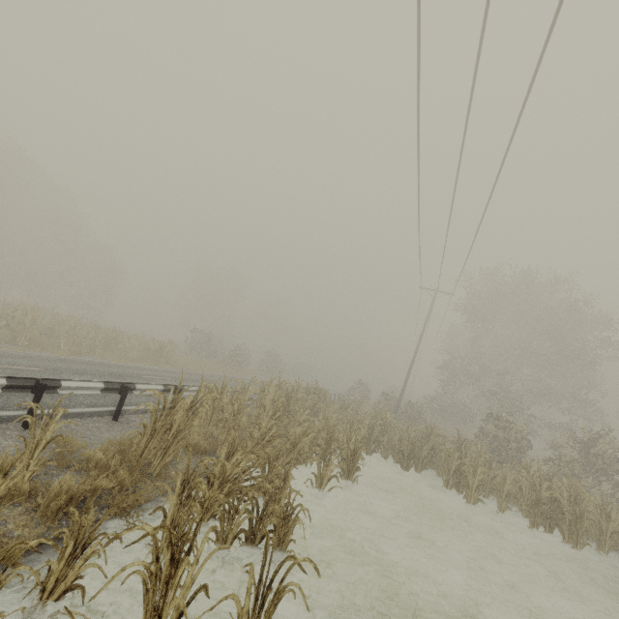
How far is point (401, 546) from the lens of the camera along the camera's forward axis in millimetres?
7301

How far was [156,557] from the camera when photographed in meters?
2.61

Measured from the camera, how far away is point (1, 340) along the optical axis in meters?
14.1

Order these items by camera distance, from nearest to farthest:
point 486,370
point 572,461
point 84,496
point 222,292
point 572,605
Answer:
point 84,496 < point 572,605 < point 572,461 < point 486,370 < point 222,292

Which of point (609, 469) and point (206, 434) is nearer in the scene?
point (206, 434)

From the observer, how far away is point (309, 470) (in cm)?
1081

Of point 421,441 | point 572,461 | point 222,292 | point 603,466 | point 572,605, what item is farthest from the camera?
point 222,292

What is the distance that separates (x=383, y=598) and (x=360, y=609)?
26.3 inches

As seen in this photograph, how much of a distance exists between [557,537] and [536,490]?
1615mm

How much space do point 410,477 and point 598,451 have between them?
10334mm

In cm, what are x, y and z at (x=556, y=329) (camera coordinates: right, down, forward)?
(2137, 171, 2677)

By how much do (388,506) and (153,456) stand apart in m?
7.31

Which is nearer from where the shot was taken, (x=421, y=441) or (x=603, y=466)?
(x=421, y=441)

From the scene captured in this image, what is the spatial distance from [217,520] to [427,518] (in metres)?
6.92

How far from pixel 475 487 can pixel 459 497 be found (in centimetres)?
128

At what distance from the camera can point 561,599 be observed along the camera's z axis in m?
6.78

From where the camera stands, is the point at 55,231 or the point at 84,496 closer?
the point at 84,496

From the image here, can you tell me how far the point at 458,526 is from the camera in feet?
29.8

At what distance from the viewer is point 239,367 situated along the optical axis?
107 ft

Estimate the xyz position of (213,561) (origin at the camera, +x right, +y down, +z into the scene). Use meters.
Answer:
(-1.43, 3.74, 4.59)
